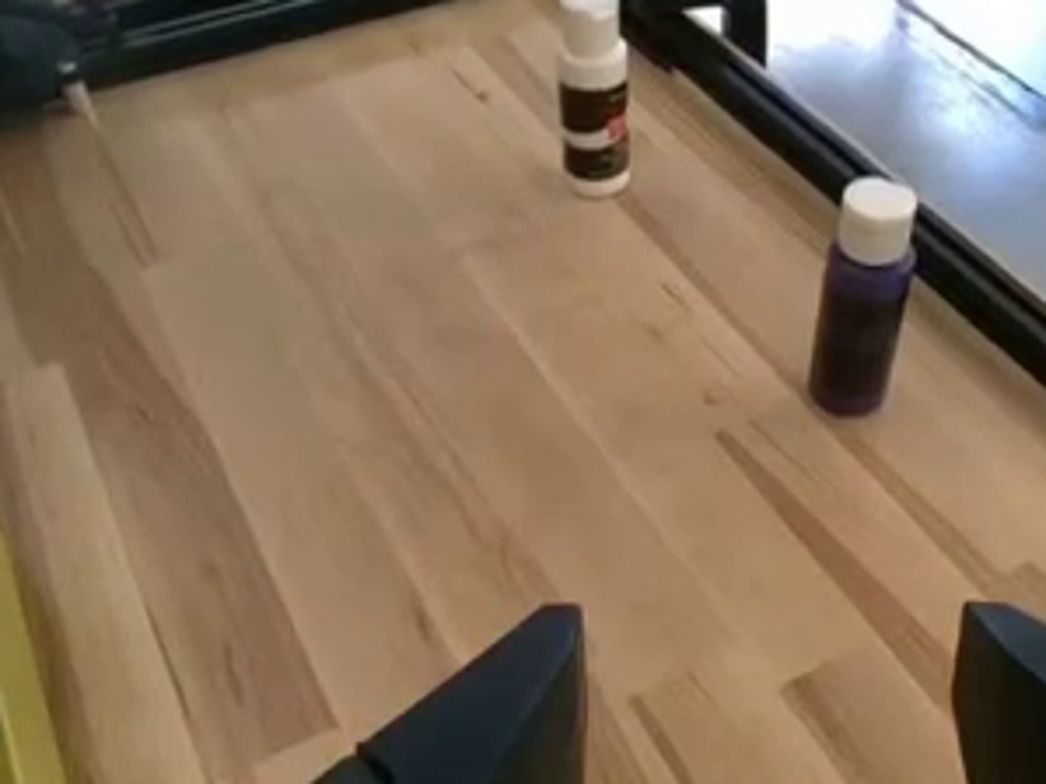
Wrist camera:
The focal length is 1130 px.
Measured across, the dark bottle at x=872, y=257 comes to 3.2 centimeters.
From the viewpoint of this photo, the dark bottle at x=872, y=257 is 42.0 centimeters away.
